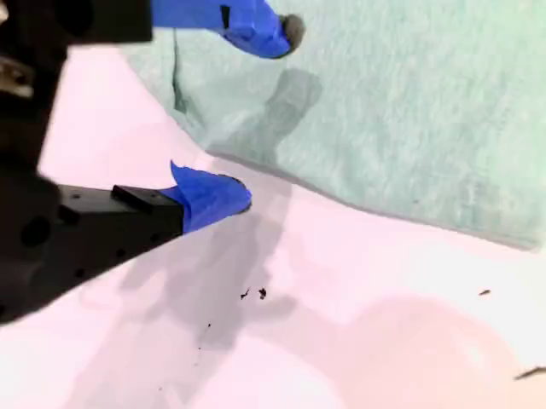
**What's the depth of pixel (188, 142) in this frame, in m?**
Around 0.179 metres

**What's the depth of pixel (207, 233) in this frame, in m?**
Around 0.162 metres

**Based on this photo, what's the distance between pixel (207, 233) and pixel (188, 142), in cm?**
Around 5.1 centimetres

